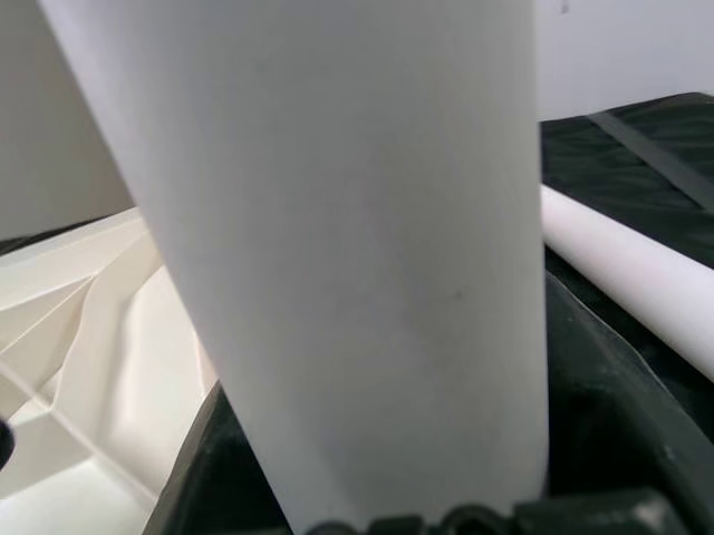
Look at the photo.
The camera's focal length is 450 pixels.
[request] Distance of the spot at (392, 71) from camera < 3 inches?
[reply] yes
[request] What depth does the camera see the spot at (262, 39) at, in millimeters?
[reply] 45 millimeters
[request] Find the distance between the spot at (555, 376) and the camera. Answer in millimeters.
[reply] 62 millimeters
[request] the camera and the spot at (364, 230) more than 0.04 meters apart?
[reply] yes
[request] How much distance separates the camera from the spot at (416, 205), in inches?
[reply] 2.0 inches
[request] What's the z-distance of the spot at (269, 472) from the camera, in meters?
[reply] 0.061 meters
